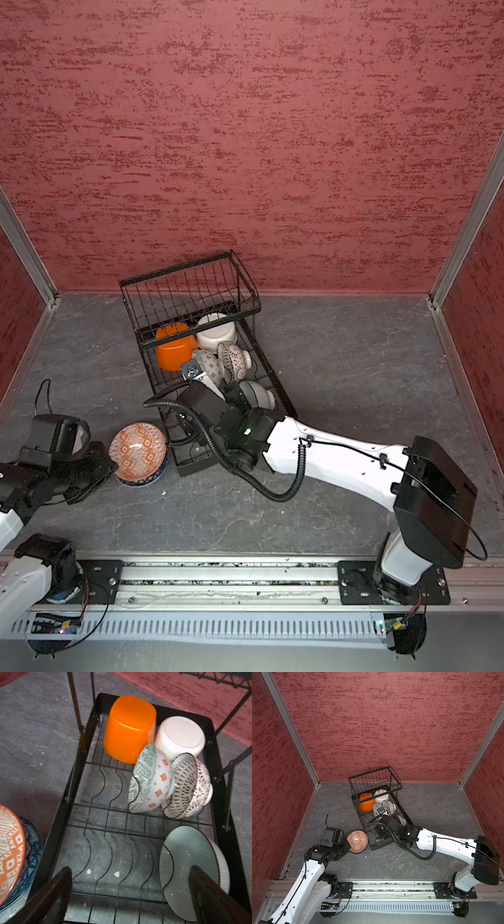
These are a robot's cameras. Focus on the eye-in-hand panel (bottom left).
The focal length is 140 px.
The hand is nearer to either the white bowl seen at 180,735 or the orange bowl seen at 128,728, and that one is the orange bowl.
